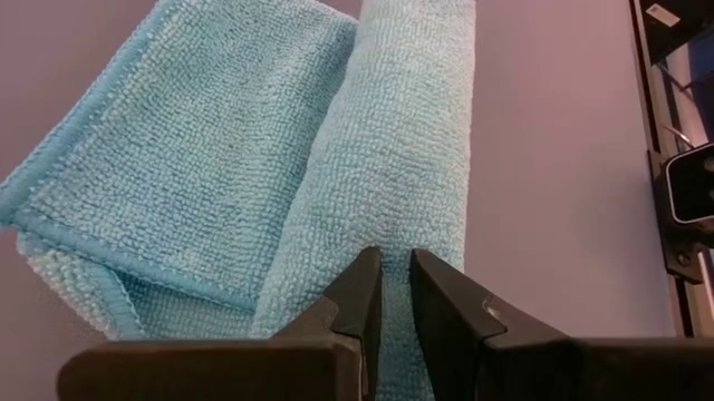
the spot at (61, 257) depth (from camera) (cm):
9.8
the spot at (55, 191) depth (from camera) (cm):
10.2
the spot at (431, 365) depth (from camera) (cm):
8.5
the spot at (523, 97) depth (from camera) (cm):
20.9
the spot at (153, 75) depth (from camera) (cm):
12.5
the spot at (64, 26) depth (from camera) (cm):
13.1
